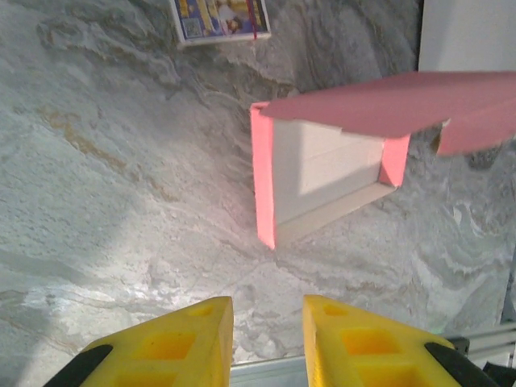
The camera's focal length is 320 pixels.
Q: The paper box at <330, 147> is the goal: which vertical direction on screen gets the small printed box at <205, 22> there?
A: Down
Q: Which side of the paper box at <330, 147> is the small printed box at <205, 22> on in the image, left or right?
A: Left
